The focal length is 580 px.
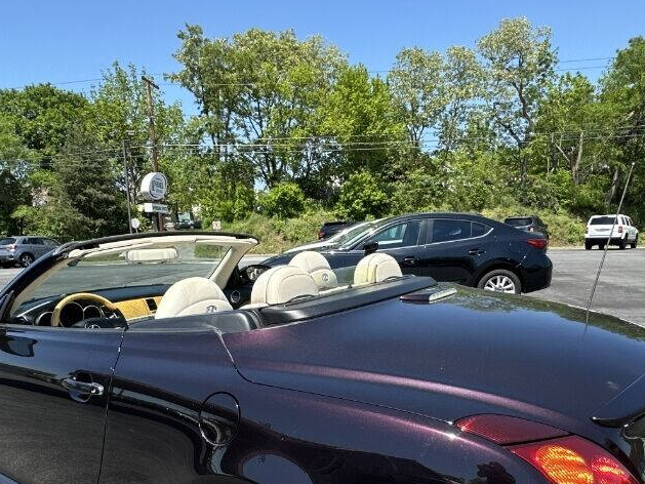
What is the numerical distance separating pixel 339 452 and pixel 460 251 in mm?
8017

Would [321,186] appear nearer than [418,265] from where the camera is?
No

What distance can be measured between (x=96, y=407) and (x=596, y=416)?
1622mm

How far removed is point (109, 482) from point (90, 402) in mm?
296

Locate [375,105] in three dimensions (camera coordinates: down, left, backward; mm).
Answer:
(-8882, -3596, -41106)

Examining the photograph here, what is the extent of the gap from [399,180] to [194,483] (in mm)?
38819

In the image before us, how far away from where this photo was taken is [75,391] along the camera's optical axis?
2114 mm

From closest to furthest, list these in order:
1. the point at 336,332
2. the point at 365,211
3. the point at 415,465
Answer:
the point at 415,465, the point at 336,332, the point at 365,211

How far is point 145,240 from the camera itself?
3067 millimetres

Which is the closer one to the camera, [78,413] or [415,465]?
[415,465]

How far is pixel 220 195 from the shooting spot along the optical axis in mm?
41266

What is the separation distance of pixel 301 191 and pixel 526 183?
1638 cm

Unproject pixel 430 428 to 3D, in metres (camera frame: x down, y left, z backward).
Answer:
(0.45, -0.26, -1.35)

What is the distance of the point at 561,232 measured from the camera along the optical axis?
3559 cm

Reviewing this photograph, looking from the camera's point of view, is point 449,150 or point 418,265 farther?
point 449,150

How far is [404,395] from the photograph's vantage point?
57.0 inches

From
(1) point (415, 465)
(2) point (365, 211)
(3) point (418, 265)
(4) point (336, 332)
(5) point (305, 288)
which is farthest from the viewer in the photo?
(2) point (365, 211)

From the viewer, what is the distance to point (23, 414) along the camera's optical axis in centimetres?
240

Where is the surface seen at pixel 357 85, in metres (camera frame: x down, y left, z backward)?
(-10.12, -2.35, -41.13)

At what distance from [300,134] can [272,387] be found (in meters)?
40.0

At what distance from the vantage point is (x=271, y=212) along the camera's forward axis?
38.5 meters

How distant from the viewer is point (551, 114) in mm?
46194

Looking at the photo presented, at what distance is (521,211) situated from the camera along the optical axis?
37.6m
